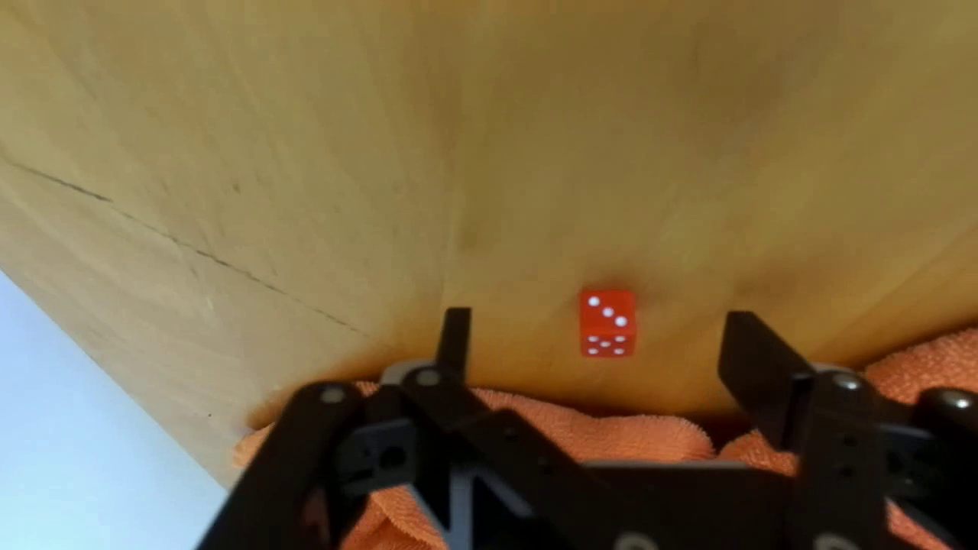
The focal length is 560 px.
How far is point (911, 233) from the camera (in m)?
0.138
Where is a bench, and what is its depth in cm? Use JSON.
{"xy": [306, 114], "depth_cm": 12.3}
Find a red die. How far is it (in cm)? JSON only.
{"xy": [608, 323], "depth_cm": 16.6}
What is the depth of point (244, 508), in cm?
8.2
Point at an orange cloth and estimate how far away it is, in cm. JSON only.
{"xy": [612, 435], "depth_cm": 22.0}
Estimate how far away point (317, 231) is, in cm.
15.5
